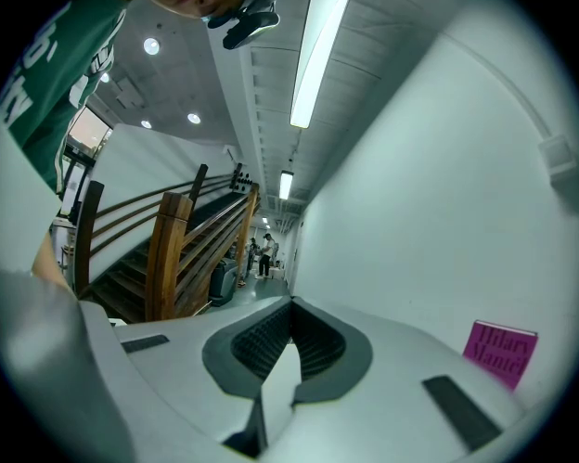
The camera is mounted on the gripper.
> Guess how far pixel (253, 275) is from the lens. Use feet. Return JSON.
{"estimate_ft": 13}
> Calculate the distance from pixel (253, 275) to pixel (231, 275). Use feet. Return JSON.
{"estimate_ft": 6}
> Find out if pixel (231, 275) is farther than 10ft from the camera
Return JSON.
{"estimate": false}
